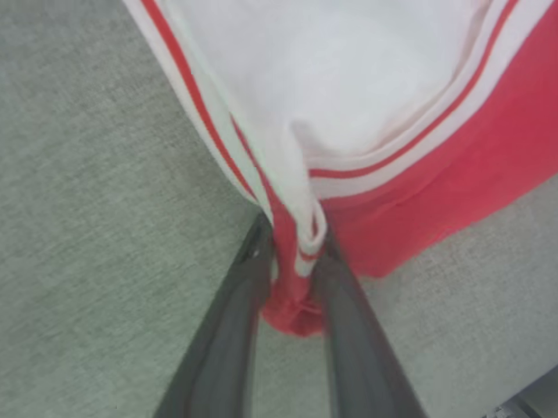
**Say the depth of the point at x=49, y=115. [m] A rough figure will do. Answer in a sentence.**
The point at x=49, y=115 lies at roughly 0.09 meters from the camera.

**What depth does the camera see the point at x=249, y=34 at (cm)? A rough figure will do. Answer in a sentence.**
The estimated depth of the point at x=249, y=34 from the camera is 8 centimeters.

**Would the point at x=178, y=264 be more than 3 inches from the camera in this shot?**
yes

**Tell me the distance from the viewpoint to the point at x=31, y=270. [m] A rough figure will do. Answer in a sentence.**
The depth of the point at x=31, y=270 is 0.10 meters.

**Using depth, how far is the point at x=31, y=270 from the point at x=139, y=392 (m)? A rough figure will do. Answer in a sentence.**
The point at x=139, y=392 lies at a distance from the point at x=31, y=270 of about 0.06 meters.

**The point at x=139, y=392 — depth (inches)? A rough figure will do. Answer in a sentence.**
In this image, the depth of the point at x=139, y=392 is roughly 4 inches.

